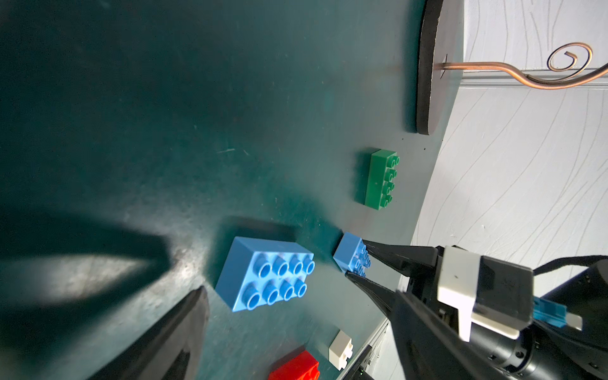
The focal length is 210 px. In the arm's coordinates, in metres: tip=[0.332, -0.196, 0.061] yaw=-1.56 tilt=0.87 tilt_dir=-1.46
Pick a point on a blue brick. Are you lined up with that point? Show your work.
Blue brick: at (267, 268)
Where the gripper would land if lowered vertically: (258, 272)
Error right in the image: about 0.006 m
Error up in the image: about -0.002 m
Image right, in the arm's axes = (cos(yaw), sin(yaw)) = (cos(-1.56), sin(-1.56)) = (0.011, -1.000)
Image up, in the arm's axes = (-sin(yaw), cos(yaw)) = (1.000, 0.011)
Move = error right * image right + error up * image up = 0.006 * (0.011, -1.000) + (-0.002) * (1.000, 0.011) = (-0.002, -0.006) m
New position = tip + move = (0.332, -0.196) + (-0.002, -0.006) = (0.330, -0.202) m
Distance to move = sqrt((-0.002)^2 + (-0.006)^2) = 0.006 m
Lined up (within 0.02 m)? 0.006 < 0.02, so yes
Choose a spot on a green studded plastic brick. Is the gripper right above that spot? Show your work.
Green studded plastic brick: at (385, 159)
Where the gripper would land if lowered vertically: (258, 272)
Error right in the image: about 0.176 m
Error up in the image: about 0.019 m
Image right, in the arm's axes = (cos(yaw), sin(yaw)) = (cos(-1.56), sin(-1.56)) = (0.011, -1.000)
Image up, in the arm's axes = (-sin(yaw), cos(yaw)) = (1.000, 0.011)
Move = error right * image right + error up * image up = 0.176 * (0.011, -1.000) + 0.019 * (1.000, 0.011) = (0.021, -0.176) m
New position = tip + move = (0.332, -0.196) + (0.021, -0.176) = (0.353, -0.372) m
Distance to move = sqrt(0.021^2 + (-0.176)^2) = 0.177 m
Lined up (within 0.02 m)? 0.177 >= 0.02, so no
